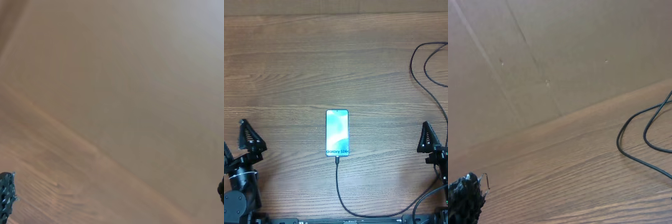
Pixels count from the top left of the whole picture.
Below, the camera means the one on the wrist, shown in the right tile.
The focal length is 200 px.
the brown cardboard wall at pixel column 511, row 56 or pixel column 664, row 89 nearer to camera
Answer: pixel column 664, row 89
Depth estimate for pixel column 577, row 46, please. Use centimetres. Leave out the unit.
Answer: 56.6
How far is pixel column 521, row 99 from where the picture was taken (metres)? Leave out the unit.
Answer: 0.668
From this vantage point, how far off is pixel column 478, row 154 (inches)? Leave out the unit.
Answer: 27.3
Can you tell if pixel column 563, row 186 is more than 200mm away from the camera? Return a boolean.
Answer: True
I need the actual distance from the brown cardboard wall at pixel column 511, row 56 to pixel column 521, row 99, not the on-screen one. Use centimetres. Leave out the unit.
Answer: 13.8
